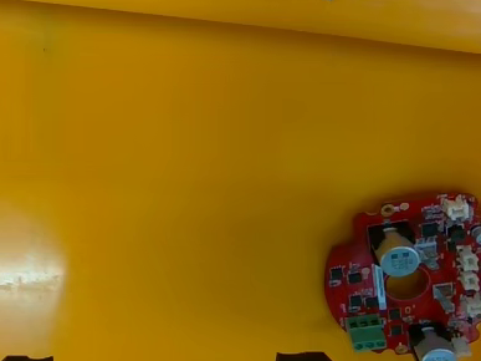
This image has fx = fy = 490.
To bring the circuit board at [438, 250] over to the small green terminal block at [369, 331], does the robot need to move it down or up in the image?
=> Down
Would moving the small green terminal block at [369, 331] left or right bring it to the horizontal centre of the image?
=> Left
